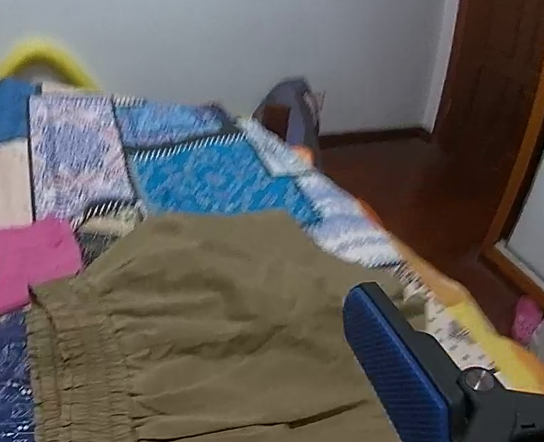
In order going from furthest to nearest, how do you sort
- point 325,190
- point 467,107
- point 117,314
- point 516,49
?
1. point 467,107
2. point 516,49
3. point 325,190
4. point 117,314

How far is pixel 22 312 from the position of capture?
1.327ft

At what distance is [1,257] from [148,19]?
4.057 ft

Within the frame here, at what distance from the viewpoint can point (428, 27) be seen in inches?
84.43

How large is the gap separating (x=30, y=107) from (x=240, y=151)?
410mm

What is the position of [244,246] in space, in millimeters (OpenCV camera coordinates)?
(-33, 30, 516)

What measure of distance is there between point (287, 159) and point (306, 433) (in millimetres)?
529

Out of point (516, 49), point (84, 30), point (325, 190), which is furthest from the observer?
point (516, 49)

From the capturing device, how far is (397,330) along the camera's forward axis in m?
0.101

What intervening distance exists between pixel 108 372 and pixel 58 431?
0.213 ft

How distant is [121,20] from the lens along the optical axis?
1389 mm

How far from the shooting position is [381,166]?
2.112 metres

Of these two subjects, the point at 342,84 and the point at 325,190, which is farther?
the point at 342,84

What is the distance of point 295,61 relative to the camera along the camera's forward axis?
1851mm

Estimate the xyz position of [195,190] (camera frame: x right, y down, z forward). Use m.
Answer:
(-0.115, -0.045, 0.647)

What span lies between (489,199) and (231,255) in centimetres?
189.6

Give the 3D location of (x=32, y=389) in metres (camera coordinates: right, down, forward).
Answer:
(-0.179, 0.142, 0.291)

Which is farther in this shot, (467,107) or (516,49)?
(467,107)

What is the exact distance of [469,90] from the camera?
6.964ft

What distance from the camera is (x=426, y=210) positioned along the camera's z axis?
182.4 cm

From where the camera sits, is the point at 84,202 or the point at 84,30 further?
the point at 84,30

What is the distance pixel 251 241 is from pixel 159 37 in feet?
4.123

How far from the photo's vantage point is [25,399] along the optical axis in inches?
11.24
